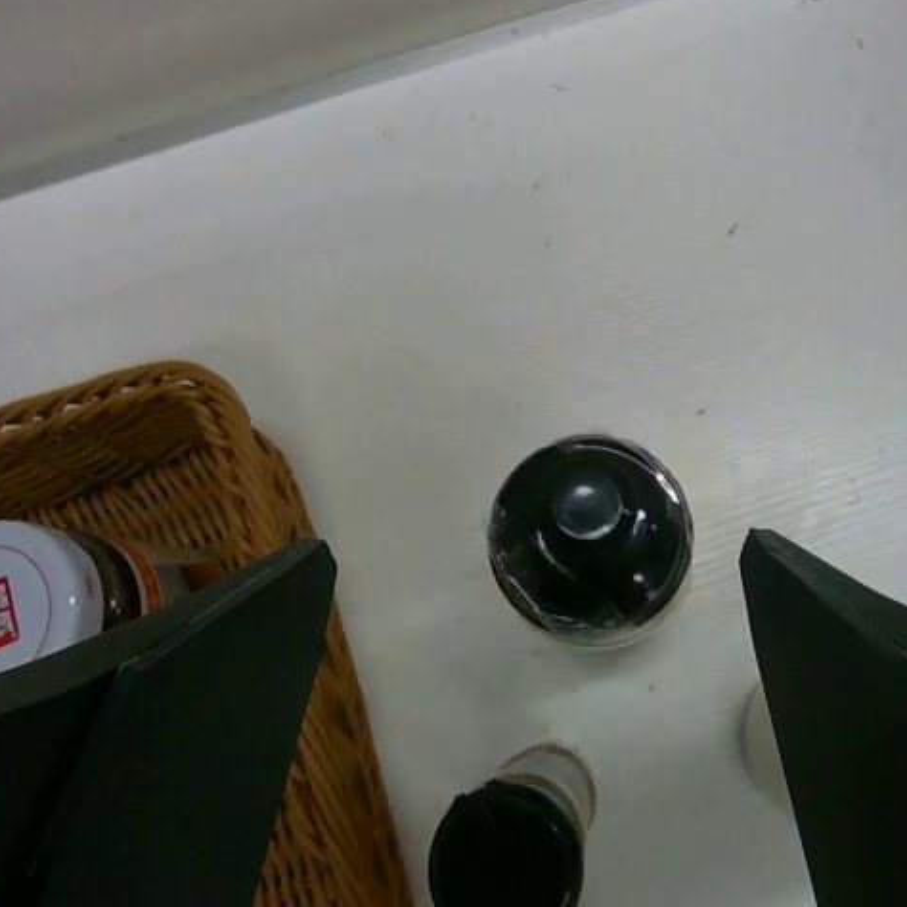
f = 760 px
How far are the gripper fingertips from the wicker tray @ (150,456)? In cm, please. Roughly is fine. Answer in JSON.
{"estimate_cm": 25}

